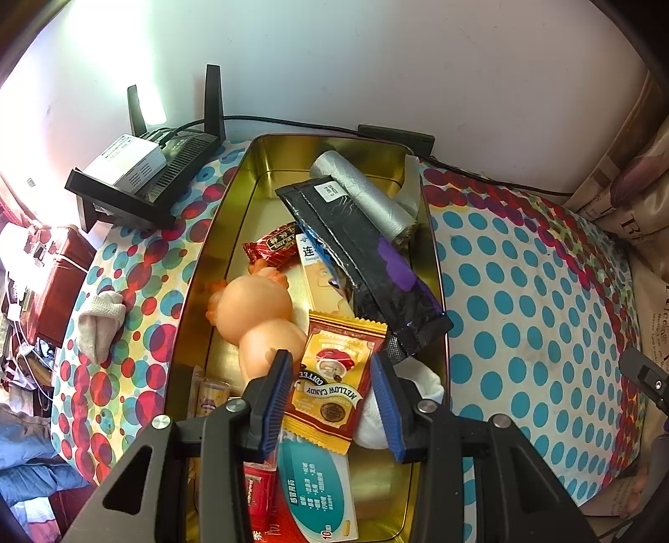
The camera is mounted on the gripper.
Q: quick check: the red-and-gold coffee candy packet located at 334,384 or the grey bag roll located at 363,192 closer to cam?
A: The red-and-gold coffee candy packet
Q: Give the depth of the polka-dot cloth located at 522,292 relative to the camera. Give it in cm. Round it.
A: 21 centimetres
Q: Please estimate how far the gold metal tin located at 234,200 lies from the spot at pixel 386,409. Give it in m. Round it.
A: 0.19 metres
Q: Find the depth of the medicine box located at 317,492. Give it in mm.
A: 118 millimetres
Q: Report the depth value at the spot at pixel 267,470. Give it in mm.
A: 119 millimetres
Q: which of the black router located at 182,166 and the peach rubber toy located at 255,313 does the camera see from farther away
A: The black router
